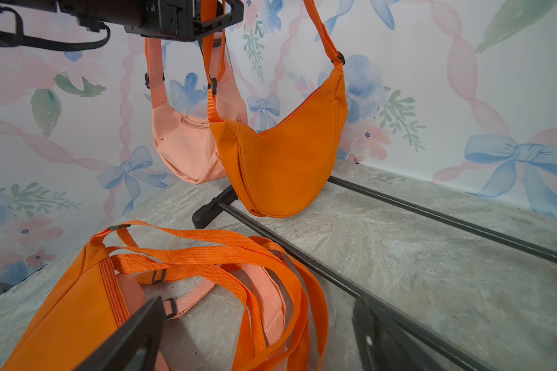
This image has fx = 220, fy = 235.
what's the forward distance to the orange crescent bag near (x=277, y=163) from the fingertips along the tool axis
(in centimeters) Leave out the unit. 29.0
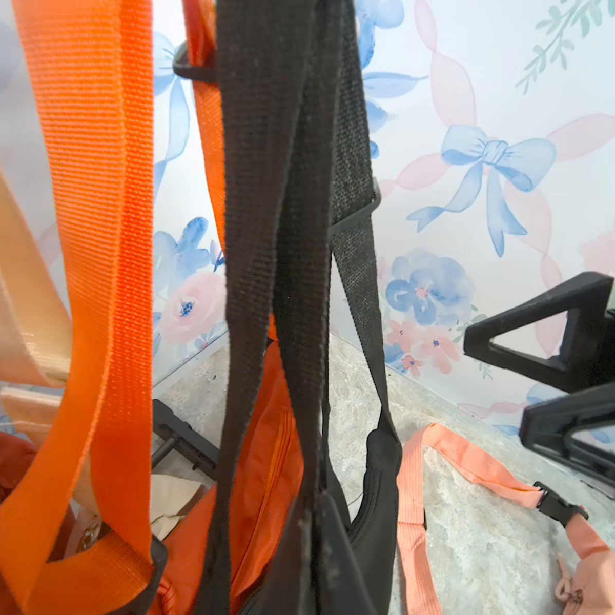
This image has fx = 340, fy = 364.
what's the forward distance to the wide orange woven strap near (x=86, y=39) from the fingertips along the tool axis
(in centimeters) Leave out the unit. 4.5
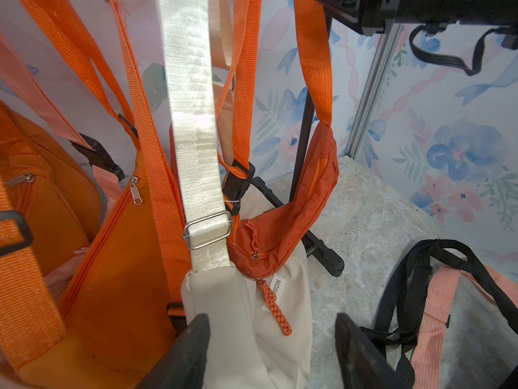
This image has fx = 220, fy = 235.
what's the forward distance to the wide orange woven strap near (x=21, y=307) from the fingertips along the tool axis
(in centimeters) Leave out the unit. 3.3
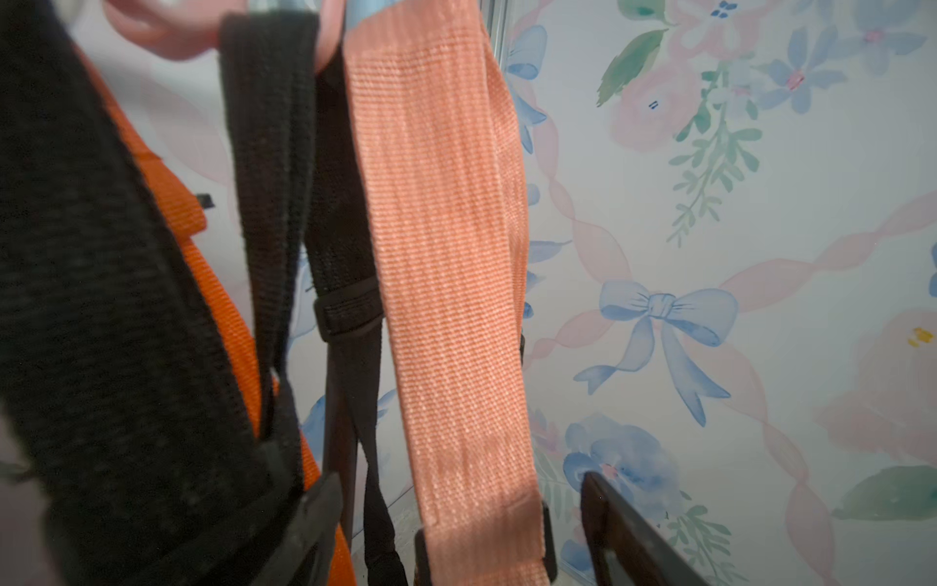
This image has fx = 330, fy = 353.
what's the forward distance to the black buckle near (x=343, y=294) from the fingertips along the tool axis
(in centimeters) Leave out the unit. 4.7
